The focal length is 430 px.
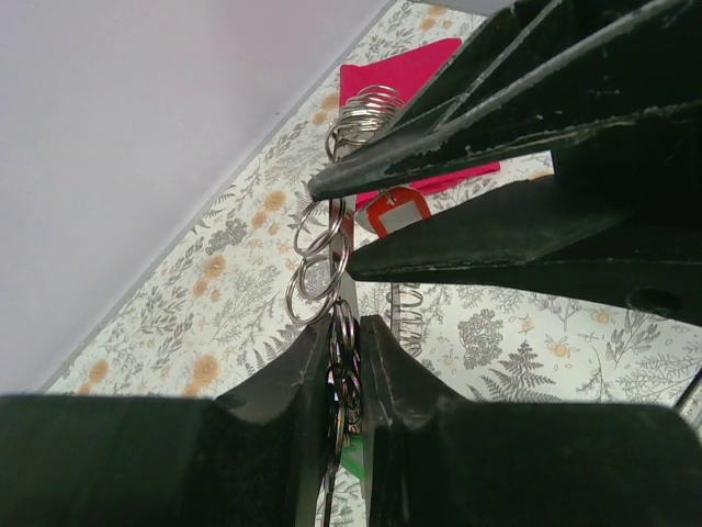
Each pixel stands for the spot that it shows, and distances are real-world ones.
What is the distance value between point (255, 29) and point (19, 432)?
2.584 feet

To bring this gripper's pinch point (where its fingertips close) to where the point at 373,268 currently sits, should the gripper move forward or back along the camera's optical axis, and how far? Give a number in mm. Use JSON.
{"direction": "back", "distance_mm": 28}

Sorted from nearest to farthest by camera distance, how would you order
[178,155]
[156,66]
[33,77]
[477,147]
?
[477,147]
[33,77]
[156,66]
[178,155]

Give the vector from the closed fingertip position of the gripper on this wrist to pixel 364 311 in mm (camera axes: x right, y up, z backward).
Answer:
(18, -37, -420)

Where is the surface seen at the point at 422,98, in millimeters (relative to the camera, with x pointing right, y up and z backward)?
(19, 48, -119)

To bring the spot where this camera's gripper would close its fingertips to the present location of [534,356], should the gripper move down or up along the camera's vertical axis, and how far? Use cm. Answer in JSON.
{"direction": "down", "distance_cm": 7.8}

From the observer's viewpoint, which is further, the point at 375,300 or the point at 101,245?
the point at 101,245

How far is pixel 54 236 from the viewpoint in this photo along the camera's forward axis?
0.640 m

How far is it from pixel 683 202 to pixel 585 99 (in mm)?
37

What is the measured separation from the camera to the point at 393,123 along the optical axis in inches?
4.67

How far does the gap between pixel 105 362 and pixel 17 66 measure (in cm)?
44.5

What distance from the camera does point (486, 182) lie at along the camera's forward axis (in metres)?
0.582

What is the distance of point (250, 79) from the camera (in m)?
0.734

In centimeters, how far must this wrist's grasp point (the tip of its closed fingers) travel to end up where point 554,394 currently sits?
38.6

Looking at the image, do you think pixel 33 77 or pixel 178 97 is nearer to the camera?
pixel 33 77

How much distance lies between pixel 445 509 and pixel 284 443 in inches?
0.97

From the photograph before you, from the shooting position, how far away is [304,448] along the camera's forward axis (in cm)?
7.2

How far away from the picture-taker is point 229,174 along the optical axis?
78.8cm

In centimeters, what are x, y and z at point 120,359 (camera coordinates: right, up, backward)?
(-38.4, -14.8, -69.5)

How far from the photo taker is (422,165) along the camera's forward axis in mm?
97

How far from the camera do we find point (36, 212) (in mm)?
607

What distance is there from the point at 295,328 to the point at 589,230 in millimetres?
527

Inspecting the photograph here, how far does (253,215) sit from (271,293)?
6.18 inches

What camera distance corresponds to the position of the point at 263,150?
0.781 m

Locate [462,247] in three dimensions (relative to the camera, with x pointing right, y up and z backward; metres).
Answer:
(0.028, 0.006, -0.110)

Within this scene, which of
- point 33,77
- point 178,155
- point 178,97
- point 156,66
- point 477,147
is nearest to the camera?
point 477,147

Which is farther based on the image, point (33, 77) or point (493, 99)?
point (33, 77)
